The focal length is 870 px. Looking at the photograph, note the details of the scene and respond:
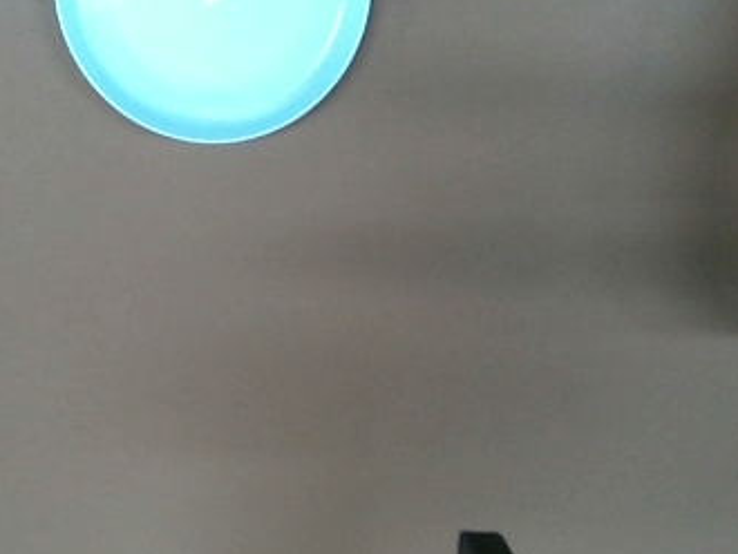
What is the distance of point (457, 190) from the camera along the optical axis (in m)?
0.568

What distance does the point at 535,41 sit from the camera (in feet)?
1.785

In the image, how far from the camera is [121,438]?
1.941 feet

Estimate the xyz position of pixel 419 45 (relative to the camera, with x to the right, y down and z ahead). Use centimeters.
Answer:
(3.0, -14.2, 53.6)

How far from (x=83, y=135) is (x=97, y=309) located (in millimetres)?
117

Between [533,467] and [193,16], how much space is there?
38.8cm

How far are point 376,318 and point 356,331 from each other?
1.6 centimetres

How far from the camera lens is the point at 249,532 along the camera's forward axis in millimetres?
627

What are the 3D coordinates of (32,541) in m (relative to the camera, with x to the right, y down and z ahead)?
(-0.245, 0.193, 0.608)

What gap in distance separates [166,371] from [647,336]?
327 mm

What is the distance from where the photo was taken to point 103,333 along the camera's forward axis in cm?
56.7

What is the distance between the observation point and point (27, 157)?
52.4 cm

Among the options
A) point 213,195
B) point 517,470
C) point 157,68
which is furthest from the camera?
point 517,470

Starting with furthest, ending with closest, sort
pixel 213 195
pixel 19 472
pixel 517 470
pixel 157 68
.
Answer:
pixel 517 470 → pixel 19 472 → pixel 213 195 → pixel 157 68

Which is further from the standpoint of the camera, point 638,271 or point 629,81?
point 638,271

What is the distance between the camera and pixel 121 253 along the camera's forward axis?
0.551m

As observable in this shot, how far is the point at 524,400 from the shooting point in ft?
2.036

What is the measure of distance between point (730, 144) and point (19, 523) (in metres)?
0.548

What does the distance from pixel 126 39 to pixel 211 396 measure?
0.802 ft

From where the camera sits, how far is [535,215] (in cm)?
57.9

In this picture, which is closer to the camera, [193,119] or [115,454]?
[193,119]

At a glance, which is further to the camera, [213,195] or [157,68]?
[213,195]

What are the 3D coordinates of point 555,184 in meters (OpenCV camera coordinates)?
(0.118, -0.060, 0.574)
